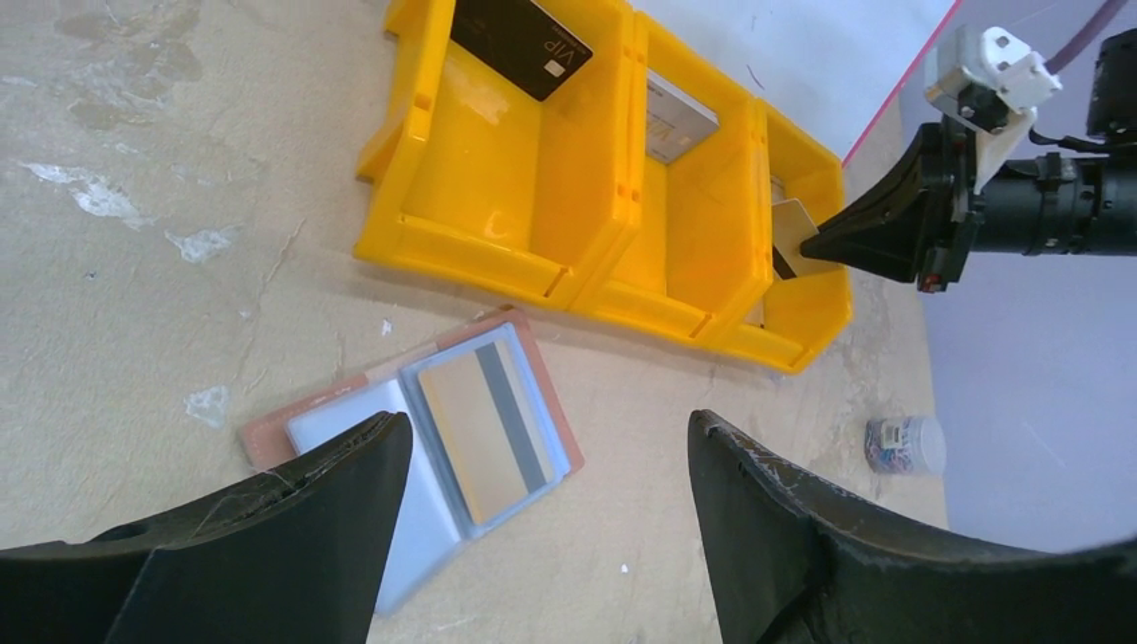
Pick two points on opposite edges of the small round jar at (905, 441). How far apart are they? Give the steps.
Real size ≈ 5.6 cm
Edges: (905, 417), (905, 474)
Size in pixels = 474 − 417 = 57 px
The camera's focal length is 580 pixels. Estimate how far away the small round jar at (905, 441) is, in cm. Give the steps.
Distance = focal length × real size ÷ size in pixels = 580 × 5.6 ÷ 57 = 57.0 cm
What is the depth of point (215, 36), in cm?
26.5
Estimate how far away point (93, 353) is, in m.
0.22
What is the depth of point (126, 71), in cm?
24.1
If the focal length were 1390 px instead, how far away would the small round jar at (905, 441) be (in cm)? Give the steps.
Distance = focal length × real size ÷ size in pixels = 1390 × 5.6 ÷ 57 = 136.6 cm
